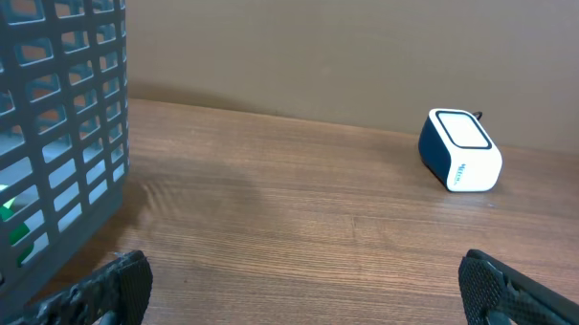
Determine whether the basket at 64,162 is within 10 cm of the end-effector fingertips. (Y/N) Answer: N
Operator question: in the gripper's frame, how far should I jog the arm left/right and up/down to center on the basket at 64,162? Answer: left by 18.1 cm / down by 3.2 cm
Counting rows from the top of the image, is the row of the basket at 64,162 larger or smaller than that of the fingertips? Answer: smaller
